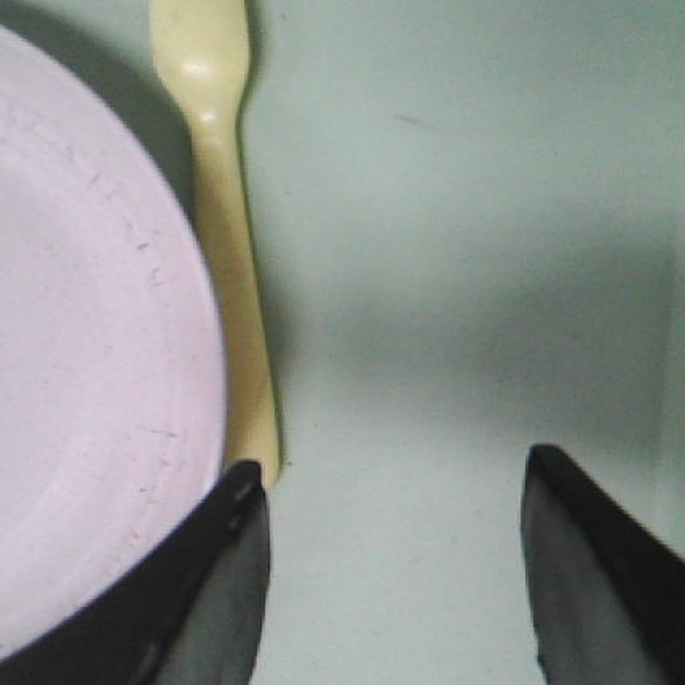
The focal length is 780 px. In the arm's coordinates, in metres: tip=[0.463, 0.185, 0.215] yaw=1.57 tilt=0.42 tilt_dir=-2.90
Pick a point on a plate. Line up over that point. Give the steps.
Plate: pixel (53, 345)
Where the gripper would land: (446, 432)
Offset right in the picture ≈ -0.104 m
Offset up in the picture ≈ 0.027 m
Picture right, in the arm's axes = (cos(yaw), sin(yaw)) = (cos(1.57), sin(1.57)) = (0.001, 1.000)
Picture up, in the arm's axes = (-sin(yaw), cos(yaw)) = (-1.000, 0.001)
Move = offset right × picture right + offset up × picture up = -0.104 × (0.001, 1.000) + 0.027 × (-1.000, 0.001) = (-0.027, -0.104) m
Goal = tip + move = (0.463, 0.185) + (-0.027, -0.104) = (0.436, 0.081) m
Length of the move = √((-0.027)² + (-0.104)²) = 0.107 m
Lined up before the move (within 0.02 m)? 0.107 ≥ 0.02, so no
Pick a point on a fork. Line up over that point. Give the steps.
Fork: pixel (198, 13)
Where the gripper would land: (446, 432)
Offset right in the picture ≈ -0.061 m
Offset up in the picture ≈ 0.113 m
Picture right, in the arm's axes = (cos(yaw), sin(yaw)) = (cos(1.57), sin(1.57)) = (0.001, 1.000)
Picture up, in the arm's axes = (-sin(yaw), cos(yaw)) = (-1.000, 0.001)
Move = offset right × picture right + offset up × picture up = -0.061 × (0.001, 1.000) + 0.113 × (-1.000, 0.001) = (-0.113, -0.061) m
Goal = tip + move = (0.463, 0.185) + (-0.113, -0.061) = (0.350, 0.124) m
Length of the move = √((-0.113)² + (-0.061)²) = 0.128 m
Lined up before the move (within 0.02 m)? 0.128 ≥ 0.02, so no
